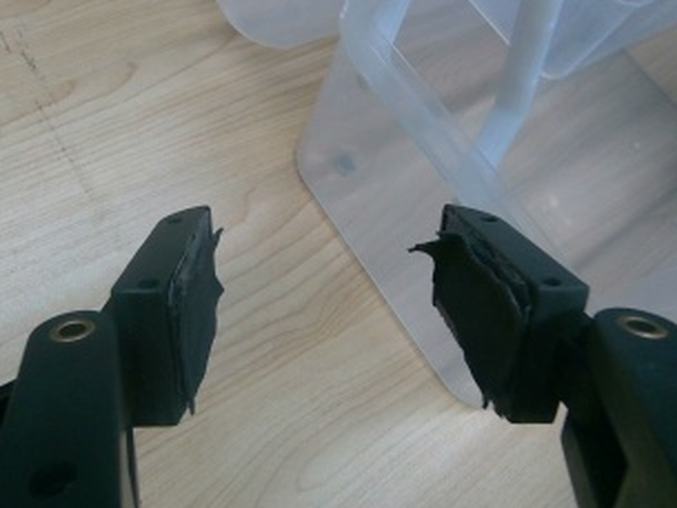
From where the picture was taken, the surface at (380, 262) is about 25 centimeters away.
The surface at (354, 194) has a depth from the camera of 23 centimeters.
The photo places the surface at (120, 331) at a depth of 8 centimeters.
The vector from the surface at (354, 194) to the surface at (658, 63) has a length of 33 centimeters.
